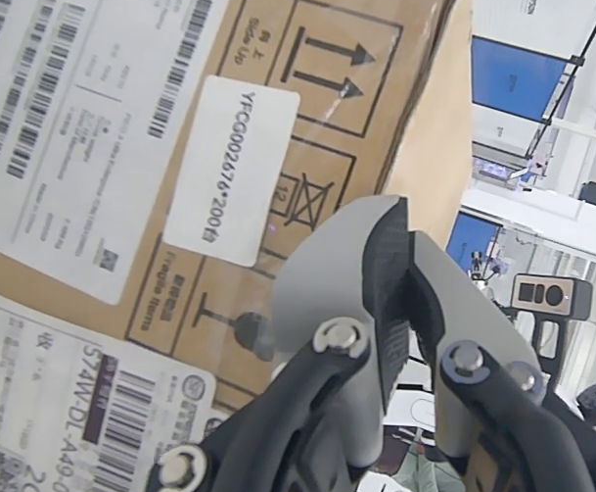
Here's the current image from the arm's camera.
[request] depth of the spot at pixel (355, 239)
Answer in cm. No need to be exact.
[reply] 10 cm.
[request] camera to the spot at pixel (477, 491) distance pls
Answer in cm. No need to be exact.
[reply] 8 cm.
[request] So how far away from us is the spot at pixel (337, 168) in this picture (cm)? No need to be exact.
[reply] 13 cm.
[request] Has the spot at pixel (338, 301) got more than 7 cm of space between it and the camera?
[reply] Yes.
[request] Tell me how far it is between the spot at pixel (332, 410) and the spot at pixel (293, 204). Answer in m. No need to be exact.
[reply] 0.07 m.
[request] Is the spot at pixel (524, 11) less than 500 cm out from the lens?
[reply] Yes.
